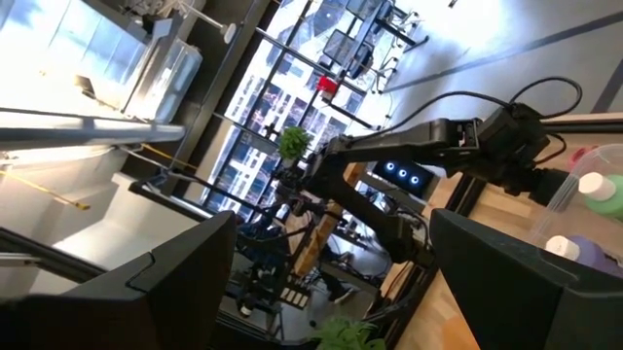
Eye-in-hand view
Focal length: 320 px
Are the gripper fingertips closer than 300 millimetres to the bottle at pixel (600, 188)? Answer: no
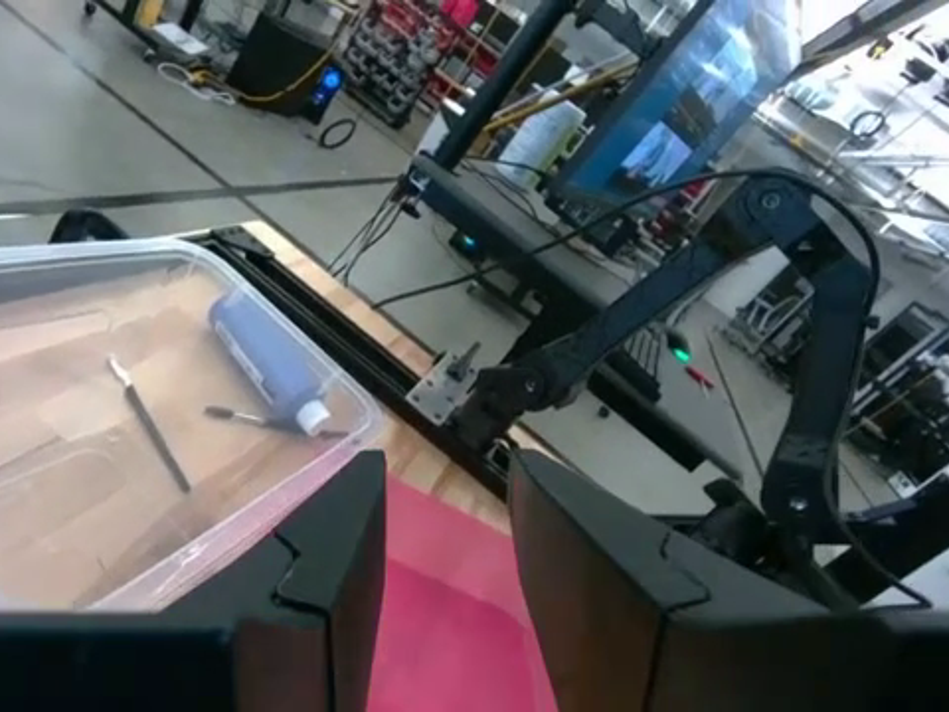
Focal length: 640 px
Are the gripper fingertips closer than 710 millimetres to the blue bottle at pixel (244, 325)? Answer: yes
